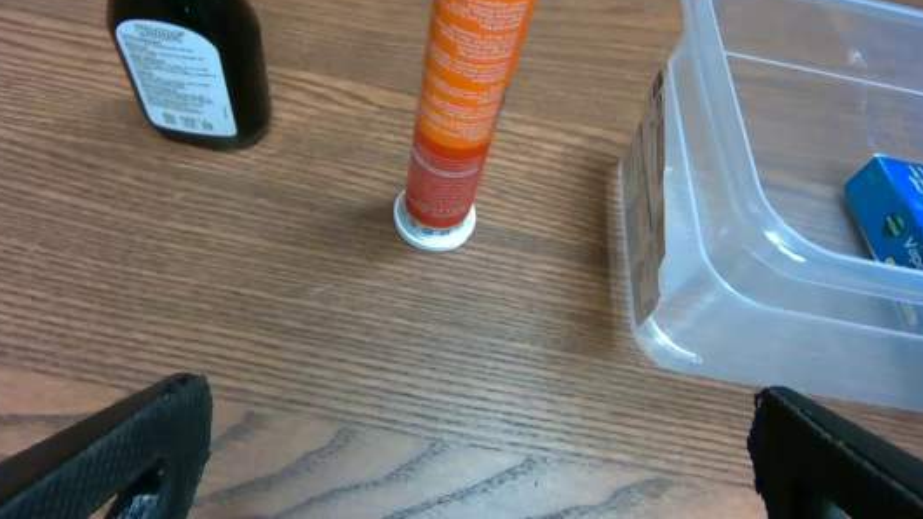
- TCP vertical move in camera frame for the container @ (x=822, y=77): up
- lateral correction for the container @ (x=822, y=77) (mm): 145 to the right
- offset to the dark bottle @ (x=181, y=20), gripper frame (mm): 99 to the left, 46 up, 125 forward
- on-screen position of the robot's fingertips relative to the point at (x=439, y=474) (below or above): above
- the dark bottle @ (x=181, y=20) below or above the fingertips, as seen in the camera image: above
